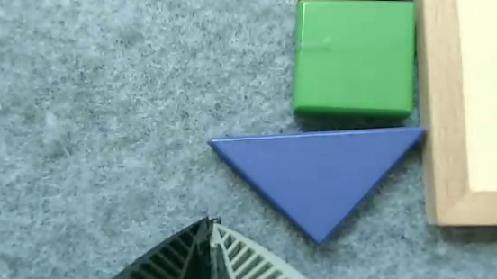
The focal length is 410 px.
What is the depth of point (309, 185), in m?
0.117
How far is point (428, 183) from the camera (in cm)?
12.0
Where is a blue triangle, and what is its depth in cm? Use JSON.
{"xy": [321, 172], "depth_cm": 11.6}
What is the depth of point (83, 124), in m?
0.132
